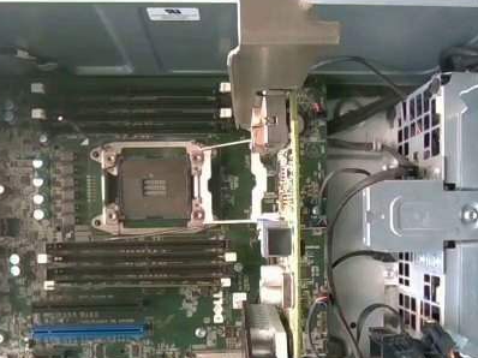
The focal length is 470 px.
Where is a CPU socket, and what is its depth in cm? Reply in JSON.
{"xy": [151, 180], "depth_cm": 38.7}
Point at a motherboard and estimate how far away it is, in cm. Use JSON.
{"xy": [127, 225], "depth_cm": 38.8}
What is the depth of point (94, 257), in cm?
38.5
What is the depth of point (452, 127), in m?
0.32
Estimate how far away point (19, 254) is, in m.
0.38
